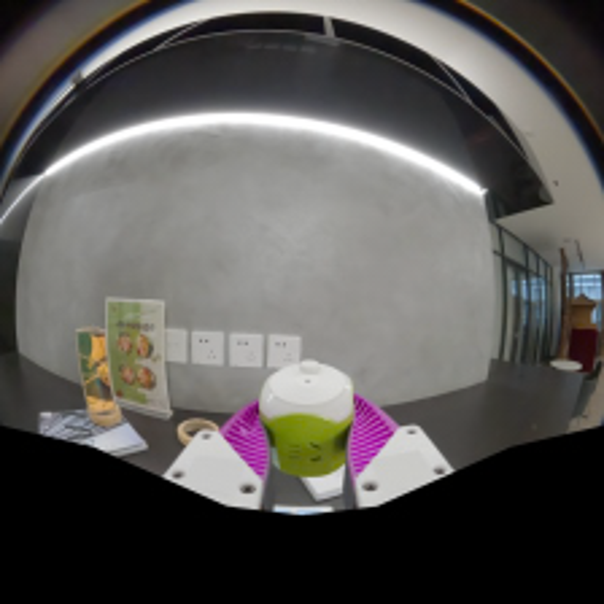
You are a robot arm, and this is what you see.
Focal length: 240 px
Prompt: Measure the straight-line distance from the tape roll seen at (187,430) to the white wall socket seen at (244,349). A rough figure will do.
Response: 26cm

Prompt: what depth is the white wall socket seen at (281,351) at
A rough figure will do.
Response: 62cm

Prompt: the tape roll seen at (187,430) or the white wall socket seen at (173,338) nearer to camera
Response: the tape roll

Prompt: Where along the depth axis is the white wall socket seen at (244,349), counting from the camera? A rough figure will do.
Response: 60cm

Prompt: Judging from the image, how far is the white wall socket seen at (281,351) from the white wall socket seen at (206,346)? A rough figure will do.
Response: 20cm

